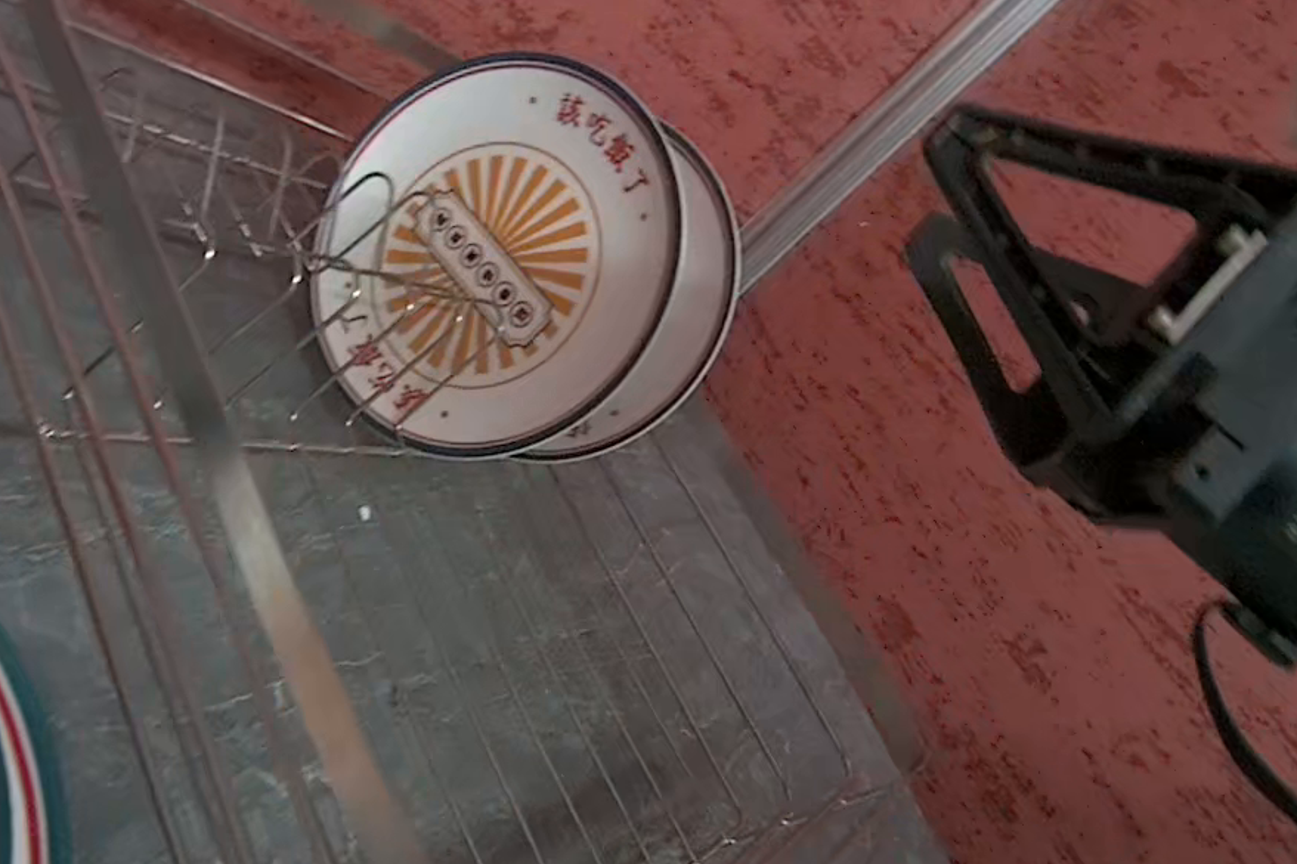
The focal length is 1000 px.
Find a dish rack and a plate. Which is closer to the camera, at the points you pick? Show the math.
Dish rack: at (510, 771), depth ≈ 40.0 cm
Plate: at (501, 235), depth ≈ 45.8 cm
Compare the depths: 40.0 < 45.8
Answer: dish rack
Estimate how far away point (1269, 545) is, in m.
0.231
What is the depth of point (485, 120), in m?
0.472
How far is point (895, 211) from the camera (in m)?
0.889
